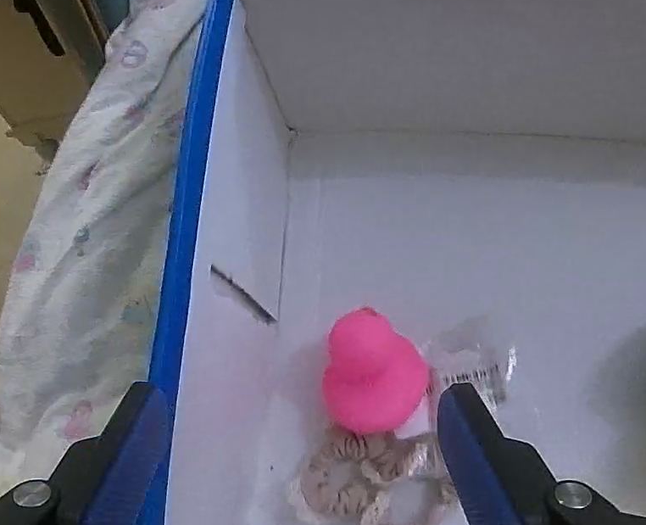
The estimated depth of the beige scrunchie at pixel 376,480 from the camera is 8.3 inches.
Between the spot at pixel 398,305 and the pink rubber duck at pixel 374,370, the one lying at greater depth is the spot at pixel 398,305.
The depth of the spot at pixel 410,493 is 8.3 inches.
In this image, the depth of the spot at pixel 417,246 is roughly 10.0 inches.
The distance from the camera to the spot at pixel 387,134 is 10.8 inches.
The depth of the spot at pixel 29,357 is 10.8 inches.
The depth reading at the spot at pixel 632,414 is 8.3 inches.
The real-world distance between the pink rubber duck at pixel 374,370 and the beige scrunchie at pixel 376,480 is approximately 2.0 inches.
